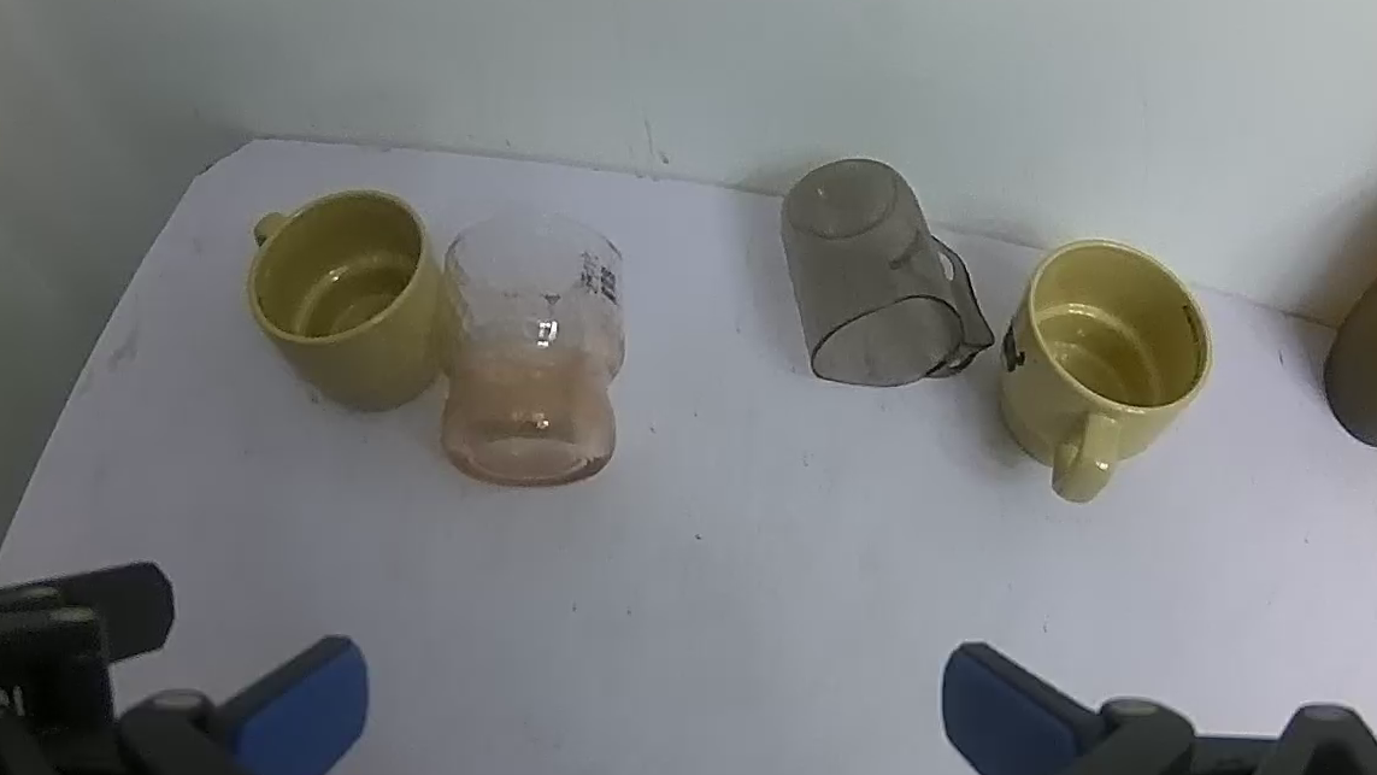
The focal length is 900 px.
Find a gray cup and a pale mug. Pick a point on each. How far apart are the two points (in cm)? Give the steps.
Gray cup: pixel (877, 297), depth ≈ 37.5 cm
Pale mug: pixel (1105, 356), depth ≈ 38.2 cm
Difference in the image plane ≈ 11.8 cm
Depth difference = 38.2 - 37.5 = 0.7 cm
Distance = √(difference in the image plane² + depth difference²) = √(11.8² + 0.7²) = 11.8 cm
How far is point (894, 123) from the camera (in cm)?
38.6
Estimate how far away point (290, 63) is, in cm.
41.0
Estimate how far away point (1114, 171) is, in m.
0.375
